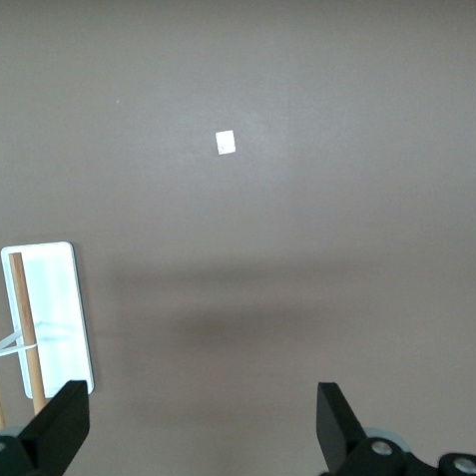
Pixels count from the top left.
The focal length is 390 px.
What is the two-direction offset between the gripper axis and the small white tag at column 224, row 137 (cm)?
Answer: right: 0.3cm and up: 17.7cm
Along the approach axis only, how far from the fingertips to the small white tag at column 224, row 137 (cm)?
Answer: about 39.3cm
